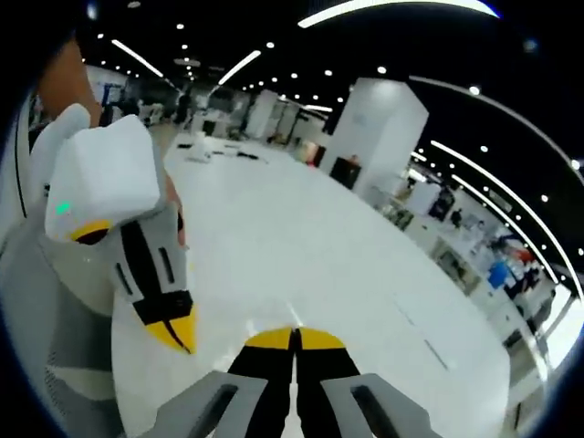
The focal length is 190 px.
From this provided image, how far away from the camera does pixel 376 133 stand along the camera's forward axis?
2187mm

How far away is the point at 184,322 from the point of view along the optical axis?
125 millimetres

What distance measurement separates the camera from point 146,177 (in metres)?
0.077

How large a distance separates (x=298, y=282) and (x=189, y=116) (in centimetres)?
512.6

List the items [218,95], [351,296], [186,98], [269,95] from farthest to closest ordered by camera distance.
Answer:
1. [269,95]
2. [218,95]
3. [186,98]
4. [351,296]

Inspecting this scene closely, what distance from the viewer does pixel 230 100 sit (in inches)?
155.02

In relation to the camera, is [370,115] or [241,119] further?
[241,119]

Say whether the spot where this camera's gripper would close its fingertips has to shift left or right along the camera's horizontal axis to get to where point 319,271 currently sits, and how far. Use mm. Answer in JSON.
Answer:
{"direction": "right", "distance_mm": 50}

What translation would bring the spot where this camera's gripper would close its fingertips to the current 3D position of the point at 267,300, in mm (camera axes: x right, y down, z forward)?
(-53, 59, 183)

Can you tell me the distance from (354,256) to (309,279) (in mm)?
212

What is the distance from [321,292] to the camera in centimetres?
37.4

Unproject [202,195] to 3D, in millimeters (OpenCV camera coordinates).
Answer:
(-262, -108, 509)

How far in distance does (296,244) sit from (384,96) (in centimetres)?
282.0

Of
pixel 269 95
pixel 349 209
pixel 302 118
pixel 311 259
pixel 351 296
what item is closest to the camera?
pixel 351 296

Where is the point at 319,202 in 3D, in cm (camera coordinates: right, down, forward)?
(11.9, -13.6, 83.8)

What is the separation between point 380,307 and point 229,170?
748mm

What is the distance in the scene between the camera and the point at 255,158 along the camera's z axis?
108.0 centimetres

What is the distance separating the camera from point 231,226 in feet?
1.453

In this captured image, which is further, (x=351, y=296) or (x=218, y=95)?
(x=218, y=95)

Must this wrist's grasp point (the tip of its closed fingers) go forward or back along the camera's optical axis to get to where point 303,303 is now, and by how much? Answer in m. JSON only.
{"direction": "forward", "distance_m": 0.206}

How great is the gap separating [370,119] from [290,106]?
3.101m

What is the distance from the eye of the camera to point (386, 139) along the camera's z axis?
2181 mm

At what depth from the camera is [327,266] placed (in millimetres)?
453

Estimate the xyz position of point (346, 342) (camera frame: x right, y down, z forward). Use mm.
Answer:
(92, 189, 286)

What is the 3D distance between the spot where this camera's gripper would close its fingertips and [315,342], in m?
0.044

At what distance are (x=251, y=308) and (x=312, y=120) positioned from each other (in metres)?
5.446

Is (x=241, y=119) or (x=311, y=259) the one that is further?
(x=241, y=119)
